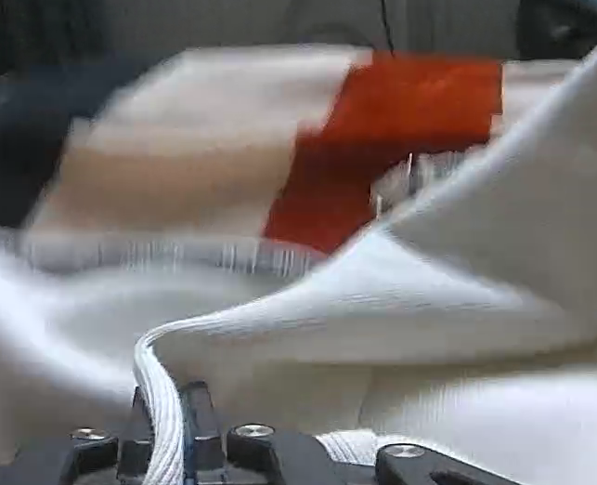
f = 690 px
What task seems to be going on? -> Handling or folding cloth
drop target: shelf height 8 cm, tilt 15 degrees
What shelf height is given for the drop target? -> The shelf height given is 8 cm.
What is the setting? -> It looks like an indoor space filled with loose fabric, with a dim, blurry background.
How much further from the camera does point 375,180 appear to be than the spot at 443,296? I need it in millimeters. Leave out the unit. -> 128
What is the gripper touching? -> It seems to be gripping a fold of white fabric.
